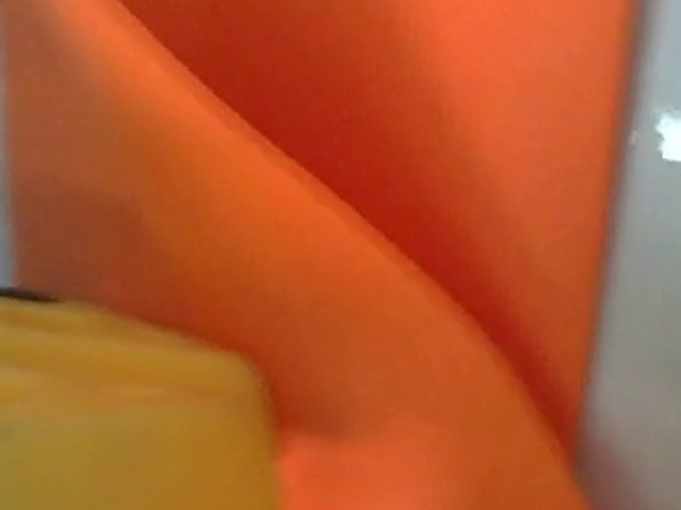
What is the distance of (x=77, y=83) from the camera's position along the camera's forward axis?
0.124 metres

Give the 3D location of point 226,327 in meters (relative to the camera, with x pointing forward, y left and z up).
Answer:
(0.111, 0.014, -0.009)

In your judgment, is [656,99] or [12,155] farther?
[12,155]

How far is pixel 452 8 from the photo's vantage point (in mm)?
89

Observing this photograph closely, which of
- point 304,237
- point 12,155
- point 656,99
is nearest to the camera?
point 656,99

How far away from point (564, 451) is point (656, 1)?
0.140ft

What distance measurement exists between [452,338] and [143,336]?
0.041 meters

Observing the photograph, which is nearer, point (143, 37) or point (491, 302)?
point (491, 302)

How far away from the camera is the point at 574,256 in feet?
0.278

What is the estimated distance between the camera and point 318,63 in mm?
100

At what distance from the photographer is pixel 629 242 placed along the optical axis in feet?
0.270

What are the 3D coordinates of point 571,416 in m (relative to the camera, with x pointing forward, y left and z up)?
(0.087, -0.023, -0.016)

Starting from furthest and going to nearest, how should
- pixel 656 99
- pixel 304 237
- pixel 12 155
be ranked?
pixel 12 155 > pixel 304 237 > pixel 656 99

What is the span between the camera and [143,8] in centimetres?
11.3

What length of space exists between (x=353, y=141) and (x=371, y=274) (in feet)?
0.047

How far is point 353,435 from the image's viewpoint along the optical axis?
0.331ft

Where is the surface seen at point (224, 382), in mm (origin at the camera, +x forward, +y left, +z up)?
(101, 13, -14)

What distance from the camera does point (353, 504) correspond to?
10.2 centimetres

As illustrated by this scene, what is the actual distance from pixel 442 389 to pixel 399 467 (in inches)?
0.44

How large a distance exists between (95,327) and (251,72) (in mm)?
37

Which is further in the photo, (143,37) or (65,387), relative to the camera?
(143,37)

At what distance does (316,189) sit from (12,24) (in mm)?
60

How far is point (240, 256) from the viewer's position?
0.107 meters
